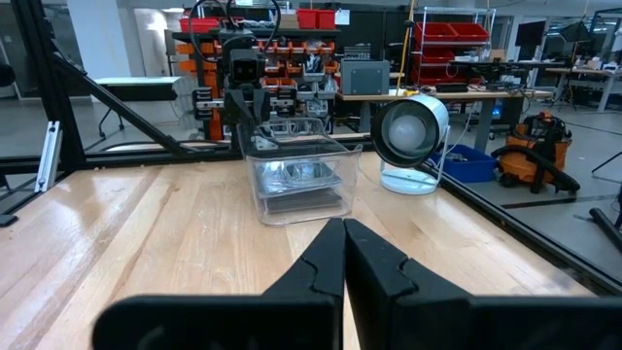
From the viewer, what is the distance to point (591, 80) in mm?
4556

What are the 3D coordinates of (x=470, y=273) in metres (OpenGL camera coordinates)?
(0.179, -0.109, -0.354)

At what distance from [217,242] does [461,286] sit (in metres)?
0.299

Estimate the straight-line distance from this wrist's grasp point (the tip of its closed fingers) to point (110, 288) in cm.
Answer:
33.8

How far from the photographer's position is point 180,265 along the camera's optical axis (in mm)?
370

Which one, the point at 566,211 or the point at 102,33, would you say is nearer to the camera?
the point at 566,211

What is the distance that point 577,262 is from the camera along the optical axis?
0.358 metres

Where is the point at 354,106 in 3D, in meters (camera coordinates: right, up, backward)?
(0.335, 0.577, -2.548)

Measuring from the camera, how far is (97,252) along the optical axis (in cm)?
39.6

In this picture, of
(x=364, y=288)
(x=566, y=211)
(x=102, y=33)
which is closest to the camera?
(x=364, y=288)

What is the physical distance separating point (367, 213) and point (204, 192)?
11.40 inches

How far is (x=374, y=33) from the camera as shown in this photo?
3518mm

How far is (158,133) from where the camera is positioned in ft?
2.244

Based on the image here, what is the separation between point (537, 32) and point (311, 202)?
13.739 feet

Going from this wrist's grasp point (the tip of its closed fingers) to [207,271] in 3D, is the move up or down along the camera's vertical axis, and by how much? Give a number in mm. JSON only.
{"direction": "down", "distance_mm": 90}

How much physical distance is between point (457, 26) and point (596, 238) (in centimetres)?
250.9

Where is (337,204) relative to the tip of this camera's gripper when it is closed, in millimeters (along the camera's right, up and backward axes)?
(29, -24, -391)

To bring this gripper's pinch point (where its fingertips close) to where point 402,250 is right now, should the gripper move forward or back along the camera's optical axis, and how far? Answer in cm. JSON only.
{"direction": "forward", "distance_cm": 29.0}

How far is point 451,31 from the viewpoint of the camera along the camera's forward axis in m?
3.362

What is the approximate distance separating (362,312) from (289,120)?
0.550 meters

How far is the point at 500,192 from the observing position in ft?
8.117

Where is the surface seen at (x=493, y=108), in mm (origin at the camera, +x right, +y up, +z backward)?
(1630, 627, -2825)

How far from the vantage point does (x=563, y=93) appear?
4.770 metres

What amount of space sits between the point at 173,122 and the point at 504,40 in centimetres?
440.1

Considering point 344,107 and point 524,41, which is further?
point 524,41

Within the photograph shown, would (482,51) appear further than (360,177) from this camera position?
Yes

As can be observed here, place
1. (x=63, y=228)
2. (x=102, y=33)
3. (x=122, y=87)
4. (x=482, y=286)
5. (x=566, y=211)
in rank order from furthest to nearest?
1. (x=102, y=33)
2. (x=122, y=87)
3. (x=566, y=211)
4. (x=63, y=228)
5. (x=482, y=286)
